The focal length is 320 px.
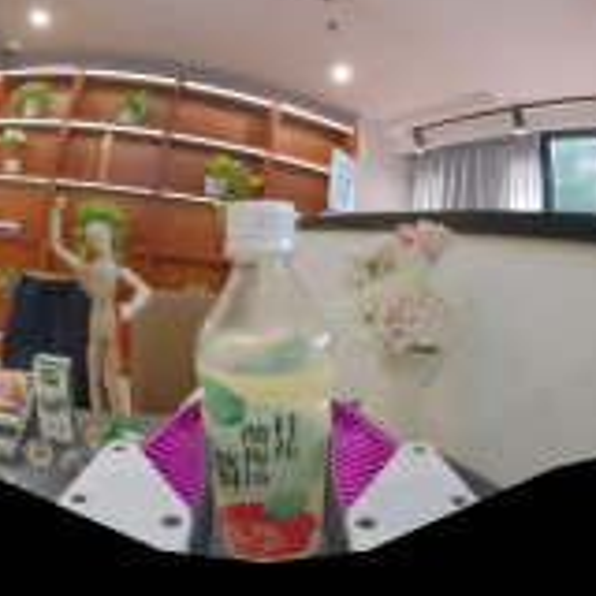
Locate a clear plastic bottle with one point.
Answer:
[266, 374]

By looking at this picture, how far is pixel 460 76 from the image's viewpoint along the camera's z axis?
5.415ft

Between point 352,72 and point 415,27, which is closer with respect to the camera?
point 415,27

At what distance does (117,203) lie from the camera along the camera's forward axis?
6.439 feet

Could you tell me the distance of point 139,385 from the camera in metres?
0.892

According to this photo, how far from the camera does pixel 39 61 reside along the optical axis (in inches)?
50.38

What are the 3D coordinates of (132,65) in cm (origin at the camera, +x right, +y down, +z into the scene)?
(-116.7, -166.4, 166.1)

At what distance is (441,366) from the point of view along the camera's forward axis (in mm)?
538

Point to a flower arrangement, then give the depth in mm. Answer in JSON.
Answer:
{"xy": [407, 292], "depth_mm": 370}

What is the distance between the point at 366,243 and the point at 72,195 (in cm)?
211.0

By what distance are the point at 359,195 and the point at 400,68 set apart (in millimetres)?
1142

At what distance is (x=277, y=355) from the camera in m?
0.097

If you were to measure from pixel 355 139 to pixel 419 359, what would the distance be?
2606mm

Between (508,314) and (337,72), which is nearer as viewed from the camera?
(508,314)

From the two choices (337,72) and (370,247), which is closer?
(370,247)

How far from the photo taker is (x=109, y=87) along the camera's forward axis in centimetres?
172.9

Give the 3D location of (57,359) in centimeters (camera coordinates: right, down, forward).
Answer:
(-32.0, 9.3, 34.6)

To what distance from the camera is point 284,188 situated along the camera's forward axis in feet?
8.170

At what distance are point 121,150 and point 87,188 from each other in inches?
14.31
